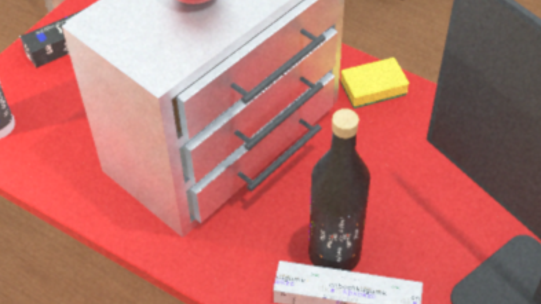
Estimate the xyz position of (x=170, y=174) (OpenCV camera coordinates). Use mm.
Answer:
(-131, 28, 1109)

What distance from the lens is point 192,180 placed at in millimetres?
1145

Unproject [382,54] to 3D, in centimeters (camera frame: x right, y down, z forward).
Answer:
(35.0, -30.6, 257.7)

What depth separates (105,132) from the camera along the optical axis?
118.9cm

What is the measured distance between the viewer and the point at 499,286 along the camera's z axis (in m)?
1.16

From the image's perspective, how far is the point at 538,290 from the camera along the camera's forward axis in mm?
1121

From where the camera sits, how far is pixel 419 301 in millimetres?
1119

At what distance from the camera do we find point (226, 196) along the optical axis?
1235 millimetres

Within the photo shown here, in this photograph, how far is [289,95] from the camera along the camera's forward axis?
1211 millimetres

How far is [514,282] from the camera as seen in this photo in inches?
45.72

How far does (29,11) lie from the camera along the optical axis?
8.910 feet
